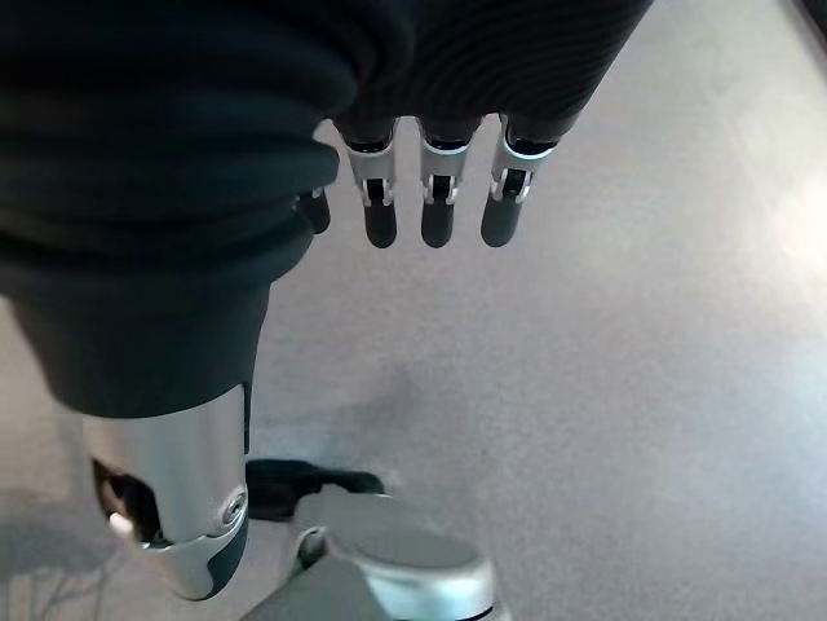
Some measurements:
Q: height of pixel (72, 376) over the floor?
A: 0.488 meters
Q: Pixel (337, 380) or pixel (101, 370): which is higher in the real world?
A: Pixel (101, 370)
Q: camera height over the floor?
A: 0.569 meters
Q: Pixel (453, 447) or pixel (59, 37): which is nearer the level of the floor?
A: Pixel (453, 447)
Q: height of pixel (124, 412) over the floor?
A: 0.478 meters
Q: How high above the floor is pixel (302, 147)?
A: 0.507 meters
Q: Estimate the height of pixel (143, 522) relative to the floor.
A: 0.451 meters
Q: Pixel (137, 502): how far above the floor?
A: 0.457 meters
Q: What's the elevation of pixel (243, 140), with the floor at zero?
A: 0.515 meters
